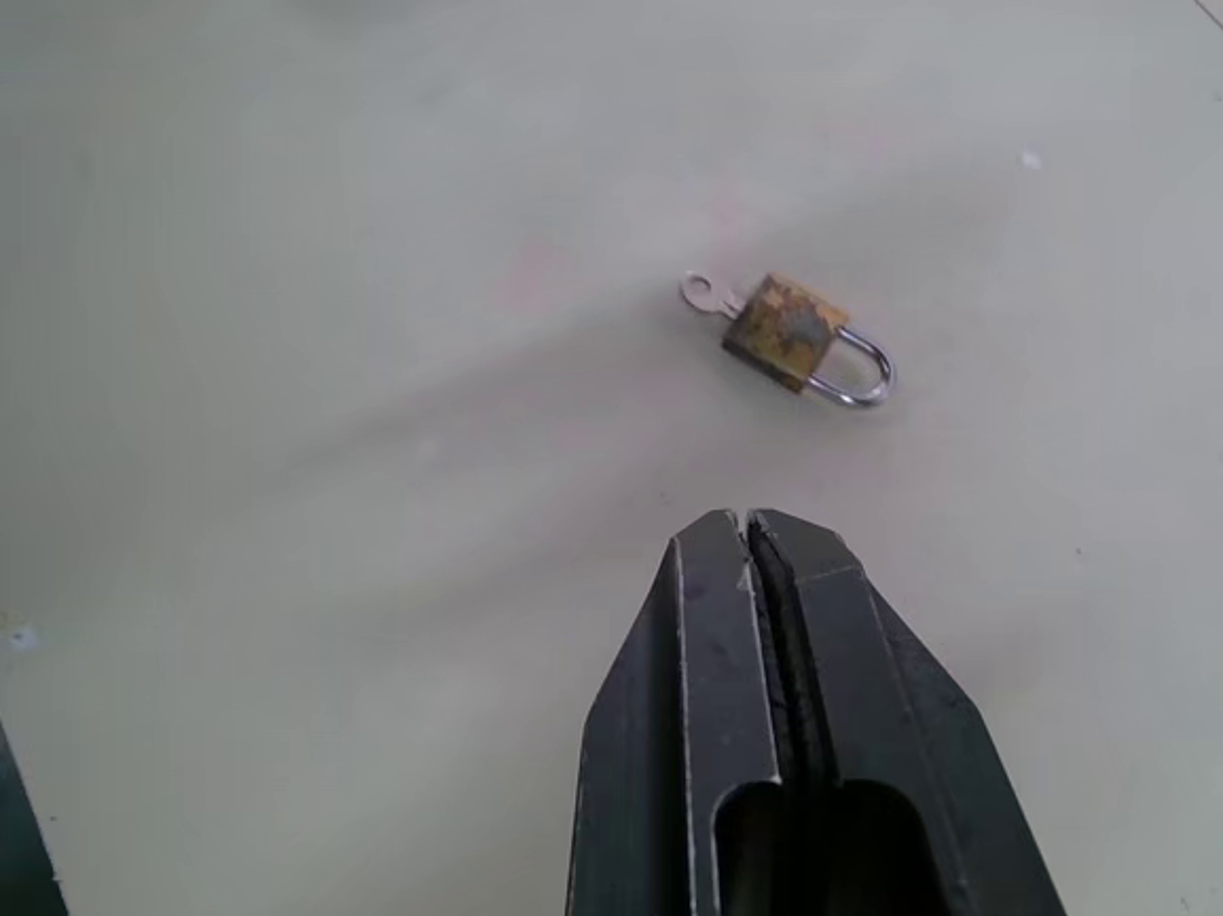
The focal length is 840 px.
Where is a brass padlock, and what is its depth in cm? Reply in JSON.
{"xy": [783, 328], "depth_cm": 20.0}
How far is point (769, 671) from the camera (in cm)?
6.8
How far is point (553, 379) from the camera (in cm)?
19.6
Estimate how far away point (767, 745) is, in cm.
6.1
